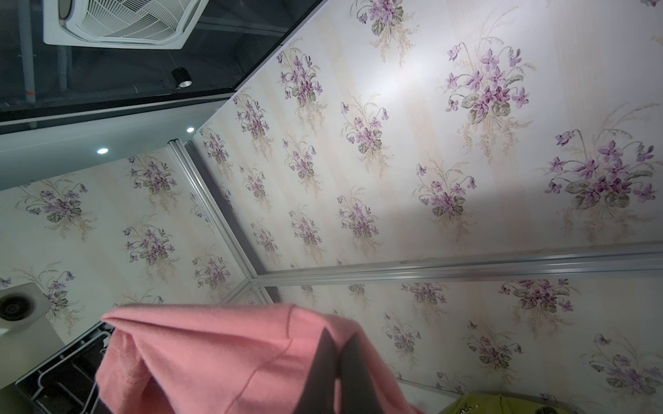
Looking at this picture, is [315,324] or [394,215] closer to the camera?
[315,324]

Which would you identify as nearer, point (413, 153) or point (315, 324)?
point (315, 324)

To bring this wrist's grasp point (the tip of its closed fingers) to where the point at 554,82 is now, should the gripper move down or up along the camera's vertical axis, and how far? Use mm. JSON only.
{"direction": "up", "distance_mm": 216}

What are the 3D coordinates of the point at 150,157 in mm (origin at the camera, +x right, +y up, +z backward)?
(-610, 145, -763)

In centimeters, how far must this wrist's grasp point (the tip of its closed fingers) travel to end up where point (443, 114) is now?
44.2

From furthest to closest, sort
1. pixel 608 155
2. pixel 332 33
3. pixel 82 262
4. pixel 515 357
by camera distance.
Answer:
pixel 82 262 > pixel 515 357 > pixel 332 33 > pixel 608 155

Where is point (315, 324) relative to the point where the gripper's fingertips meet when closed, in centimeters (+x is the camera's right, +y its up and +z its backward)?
(-0.7, 0.4, -0.1)

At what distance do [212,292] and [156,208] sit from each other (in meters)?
0.33

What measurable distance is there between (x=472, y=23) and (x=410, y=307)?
0.61m

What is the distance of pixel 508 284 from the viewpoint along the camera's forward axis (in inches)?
19.40

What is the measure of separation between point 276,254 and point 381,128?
623mm

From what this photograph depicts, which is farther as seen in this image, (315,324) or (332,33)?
(332,33)

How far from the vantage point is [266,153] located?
28.25 inches

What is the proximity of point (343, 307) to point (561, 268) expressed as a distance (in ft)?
1.99

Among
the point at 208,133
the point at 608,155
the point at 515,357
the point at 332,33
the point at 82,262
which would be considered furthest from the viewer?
the point at 208,133

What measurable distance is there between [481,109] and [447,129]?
0.06 m

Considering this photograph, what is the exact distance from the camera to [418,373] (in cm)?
71.1

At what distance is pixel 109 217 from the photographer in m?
0.67

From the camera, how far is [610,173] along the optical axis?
0.34 meters

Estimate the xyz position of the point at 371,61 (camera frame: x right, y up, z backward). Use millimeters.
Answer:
(70, 265, -461)

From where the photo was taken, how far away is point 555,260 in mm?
389

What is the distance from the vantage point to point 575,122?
339 mm

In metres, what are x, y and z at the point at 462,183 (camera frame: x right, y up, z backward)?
(0.251, 0.039, -0.461)

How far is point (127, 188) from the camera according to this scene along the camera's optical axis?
0.71 metres

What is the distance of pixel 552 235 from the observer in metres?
0.41

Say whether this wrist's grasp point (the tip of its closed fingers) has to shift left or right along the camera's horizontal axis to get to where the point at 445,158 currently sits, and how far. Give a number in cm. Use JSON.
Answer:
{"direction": "right", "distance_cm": 21.7}

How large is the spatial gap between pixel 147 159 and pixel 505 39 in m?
0.96
